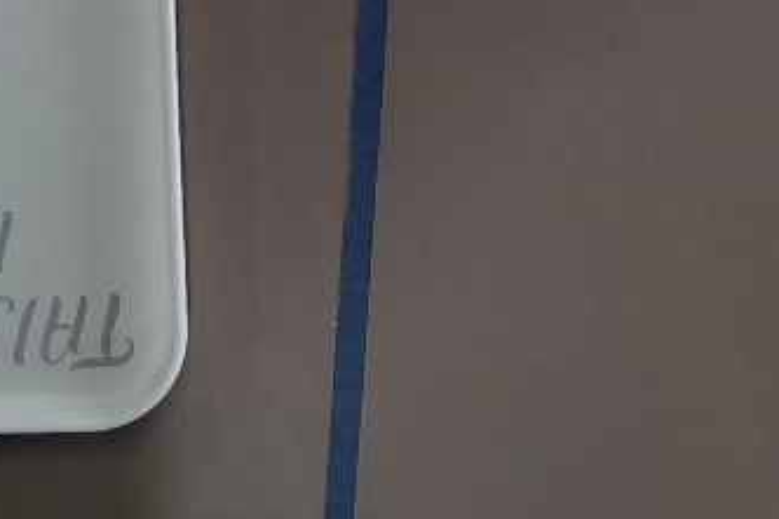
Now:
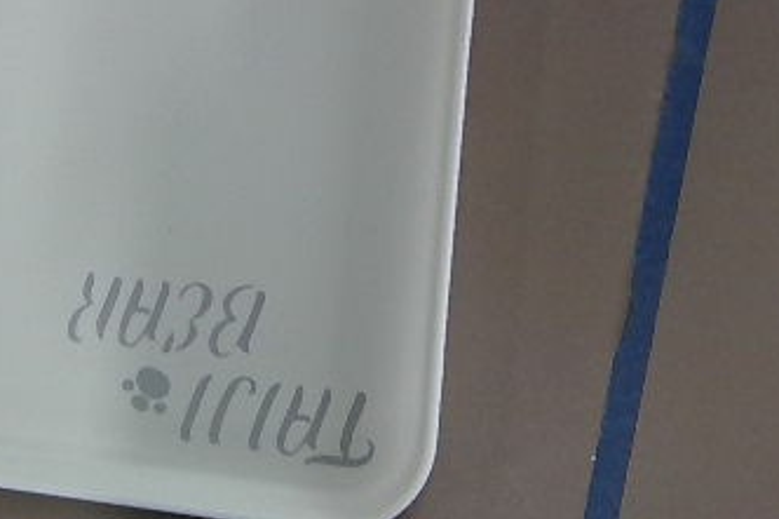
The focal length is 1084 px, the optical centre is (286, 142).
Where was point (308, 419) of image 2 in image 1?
[68, 326]
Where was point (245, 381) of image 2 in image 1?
[2, 300]
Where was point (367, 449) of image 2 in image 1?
[127, 347]
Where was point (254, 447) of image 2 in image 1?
[20, 361]
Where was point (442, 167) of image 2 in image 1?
[164, 71]
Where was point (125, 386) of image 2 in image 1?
out of view
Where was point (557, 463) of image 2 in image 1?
[302, 333]
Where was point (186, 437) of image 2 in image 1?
out of view
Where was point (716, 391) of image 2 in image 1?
[435, 246]
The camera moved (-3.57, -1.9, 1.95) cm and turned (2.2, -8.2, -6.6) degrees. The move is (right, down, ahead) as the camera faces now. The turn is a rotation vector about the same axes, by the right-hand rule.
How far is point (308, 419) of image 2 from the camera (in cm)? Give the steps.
Match in image 1: (68, 326)
Lens distortion: small
Corrected for the turn = (68, 326) rotated by (-2.2, 8.2, 6.6) degrees = (203, 348)
Parallax in x = 203 − 308 = -105 px
Pixels from centre = 203 − 286 = -83 px
Depth = (focal length × move right − pixels from centre × move ahead) / parallax = (1084 × (-3.57) − (-83) × 1.95) / (-105) = (-3869.88 − (-161.85)) / (-105) = -3708.03 / (-105) = 35.3 cm
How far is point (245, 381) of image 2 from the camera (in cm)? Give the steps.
Match in image 1: (2, 300)
Lens distortion: small
Corrected for the turn = (2, 300) rotated by (-2.2, 8.2, 6.6) degrees = (143, 314)
Parallax in x = 143 − 245 = -102 px
Pixels from centre = 143 − 286 = -143 px
Depth = (focal length × move right − pixels from centre × move ahead) / parallax = (1084 × (-3.57) − (-143) × 1.95) / (-102) = (-3869.88 − (-278.85)) / (-102) = -3591.03 / (-102) = 35.2 cm
